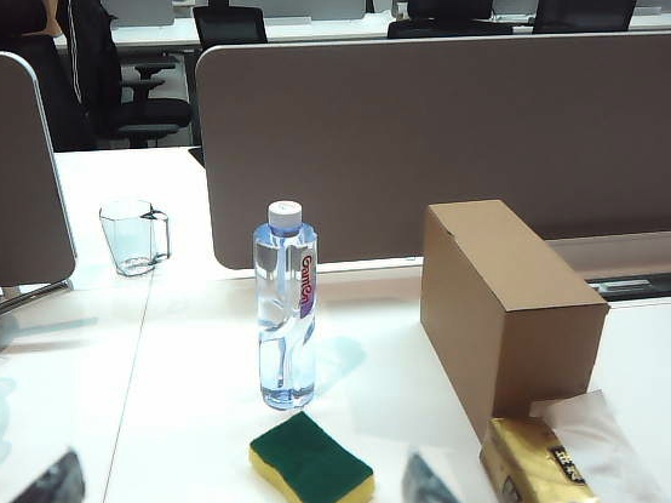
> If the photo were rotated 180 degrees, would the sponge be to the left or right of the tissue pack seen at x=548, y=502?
right
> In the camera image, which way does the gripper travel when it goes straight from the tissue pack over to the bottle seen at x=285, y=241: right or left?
left
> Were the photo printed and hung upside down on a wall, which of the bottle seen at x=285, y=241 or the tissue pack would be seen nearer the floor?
the bottle
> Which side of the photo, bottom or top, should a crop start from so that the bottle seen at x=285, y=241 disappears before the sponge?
top
